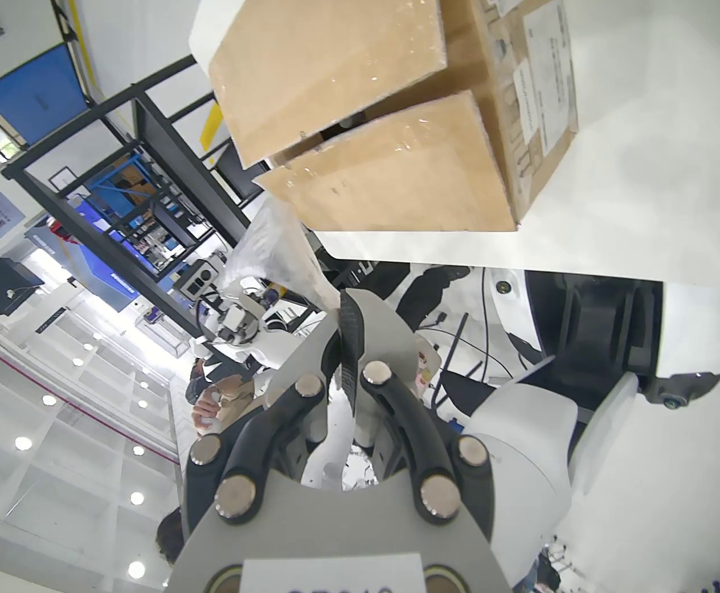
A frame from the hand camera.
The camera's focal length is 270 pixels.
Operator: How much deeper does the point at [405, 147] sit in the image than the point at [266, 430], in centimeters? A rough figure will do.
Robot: The depth of the point at [405, 147] exceeds that of the point at [266, 430] by 14cm.
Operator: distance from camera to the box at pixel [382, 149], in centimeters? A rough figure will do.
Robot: In camera coordinates, the box at pixel [382, 149] has a depth of 22cm.
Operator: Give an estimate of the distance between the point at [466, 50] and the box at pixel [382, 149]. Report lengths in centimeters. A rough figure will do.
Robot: In the real scene, the point at [466, 50] and the box at pixel [382, 149] are separated by 9cm, point to point.
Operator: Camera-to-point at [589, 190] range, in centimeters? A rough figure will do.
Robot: The distance from the camera to the point at [589, 190] is 31cm.
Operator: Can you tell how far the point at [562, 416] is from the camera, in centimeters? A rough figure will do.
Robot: The distance from the camera to the point at [562, 416] is 52cm.
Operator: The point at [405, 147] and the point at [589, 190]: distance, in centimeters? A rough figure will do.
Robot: Taking depth into account, the point at [405, 147] and the point at [589, 190] are 26cm apart.
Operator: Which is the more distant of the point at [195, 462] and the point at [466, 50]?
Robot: Comparing how far the point at [195, 462] and the point at [466, 50] are from the camera, the farther is the point at [466, 50].
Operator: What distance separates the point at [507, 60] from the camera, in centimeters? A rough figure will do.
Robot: The camera sees the point at [507, 60] at a depth of 17cm.
